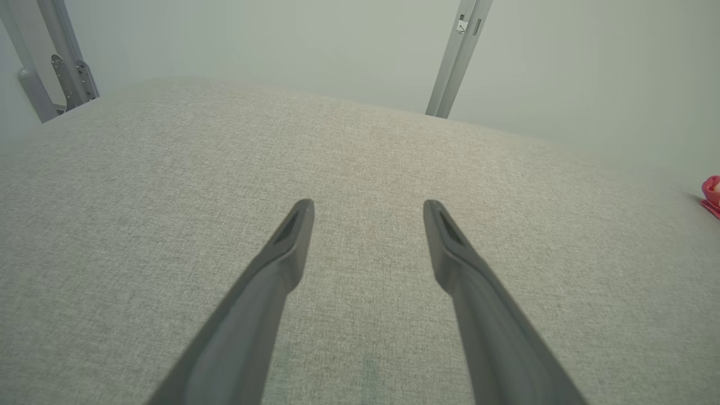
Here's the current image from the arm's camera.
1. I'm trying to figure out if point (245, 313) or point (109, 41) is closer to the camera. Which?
Point (245, 313).
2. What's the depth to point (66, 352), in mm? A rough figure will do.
Approximately 133mm.
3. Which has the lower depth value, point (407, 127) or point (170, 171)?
Point (170, 171).
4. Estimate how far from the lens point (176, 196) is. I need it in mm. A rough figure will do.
Approximately 218mm.
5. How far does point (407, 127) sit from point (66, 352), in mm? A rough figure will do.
Approximately 385mm.
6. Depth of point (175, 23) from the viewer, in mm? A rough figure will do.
Approximately 679mm.
